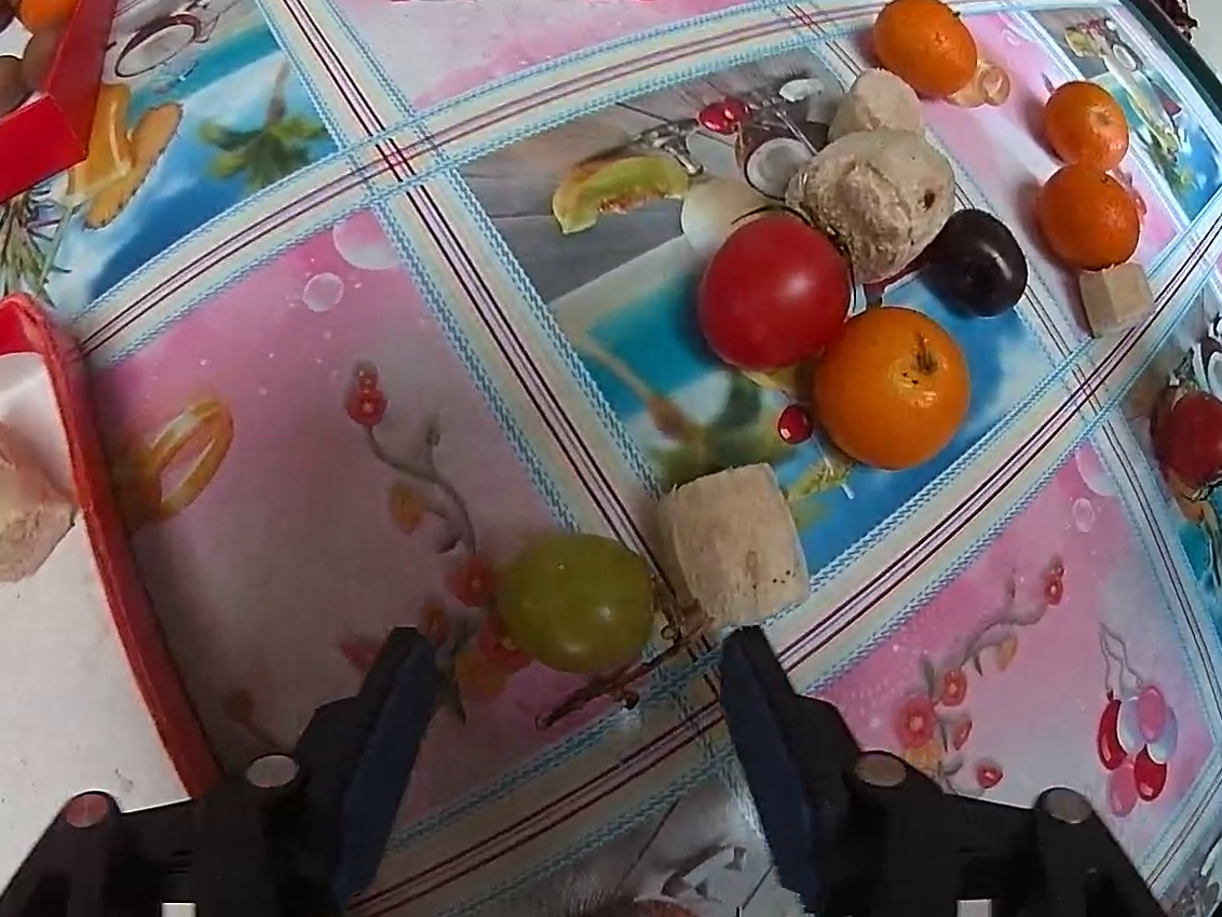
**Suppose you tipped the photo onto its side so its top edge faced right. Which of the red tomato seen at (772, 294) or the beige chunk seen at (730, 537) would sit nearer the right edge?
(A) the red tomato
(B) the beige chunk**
(A)

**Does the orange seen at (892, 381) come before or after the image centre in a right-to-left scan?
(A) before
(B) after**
(A)

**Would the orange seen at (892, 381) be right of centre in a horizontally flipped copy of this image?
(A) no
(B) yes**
(A)

